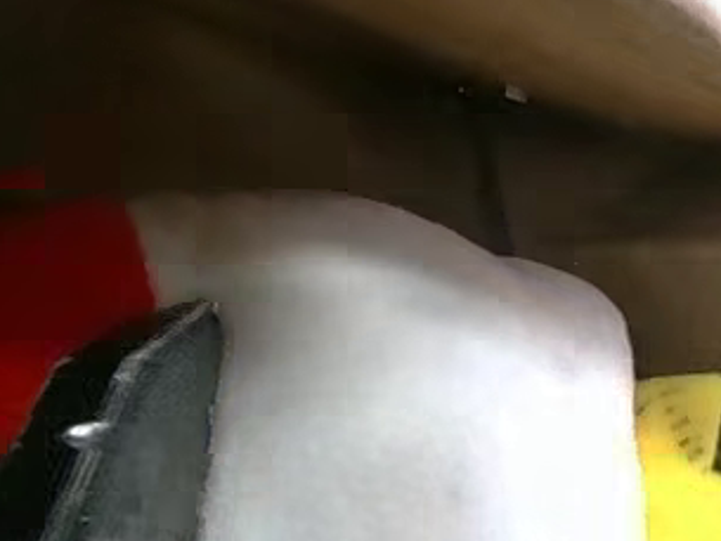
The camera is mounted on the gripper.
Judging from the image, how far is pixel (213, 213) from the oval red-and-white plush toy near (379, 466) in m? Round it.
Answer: 0.04m.
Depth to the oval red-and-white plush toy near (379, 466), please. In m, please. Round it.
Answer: 0.10m.
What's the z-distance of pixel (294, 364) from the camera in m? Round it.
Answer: 0.11m.
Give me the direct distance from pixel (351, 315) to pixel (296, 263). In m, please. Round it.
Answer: 0.01m.
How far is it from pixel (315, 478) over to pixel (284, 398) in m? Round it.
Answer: 0.01m.
